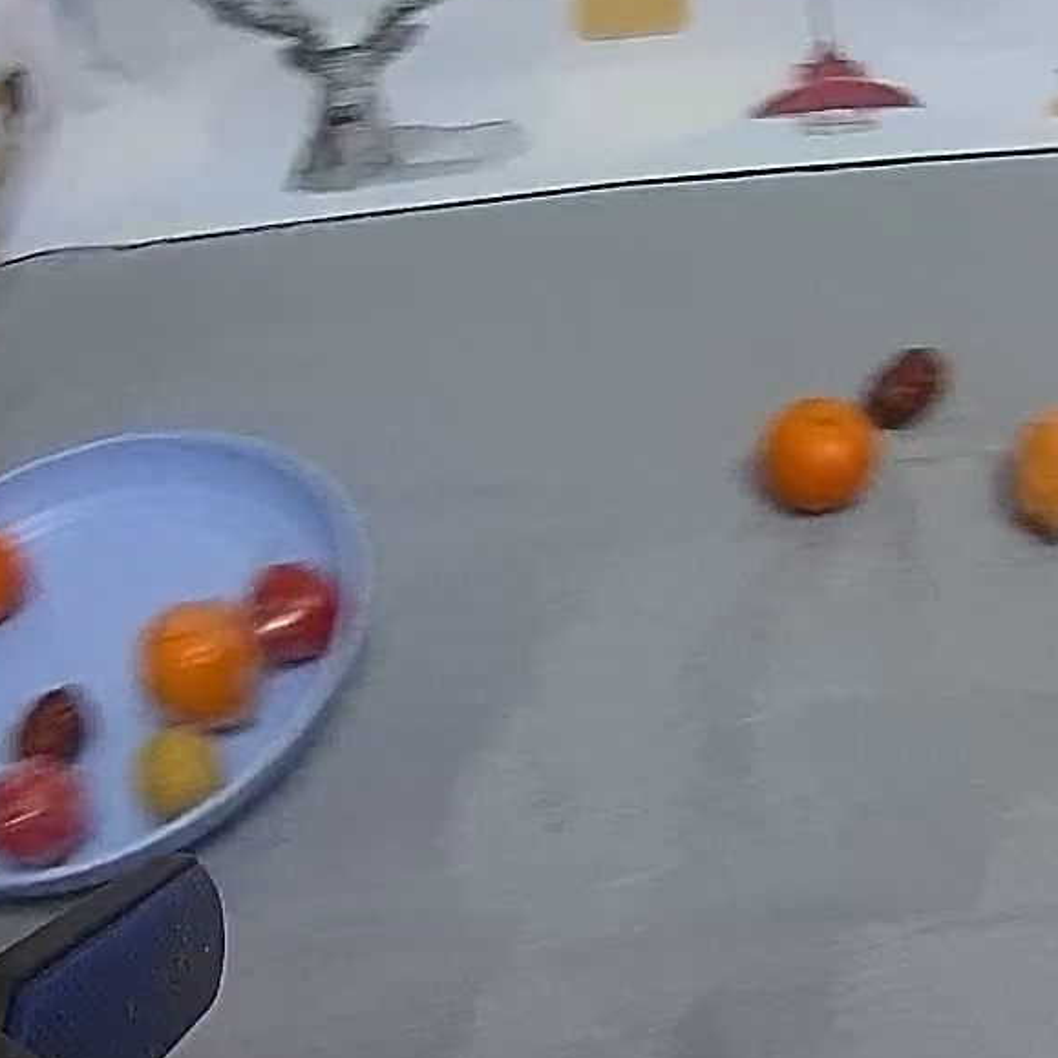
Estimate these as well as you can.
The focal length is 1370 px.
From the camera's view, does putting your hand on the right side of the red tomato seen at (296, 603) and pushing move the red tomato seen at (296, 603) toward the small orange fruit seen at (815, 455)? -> no
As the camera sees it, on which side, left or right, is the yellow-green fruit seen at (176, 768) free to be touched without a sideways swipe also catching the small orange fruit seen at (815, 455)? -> left
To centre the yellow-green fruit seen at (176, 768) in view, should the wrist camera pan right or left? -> left
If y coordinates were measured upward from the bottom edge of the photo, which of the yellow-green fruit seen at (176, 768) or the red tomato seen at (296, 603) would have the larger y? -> the red tomato
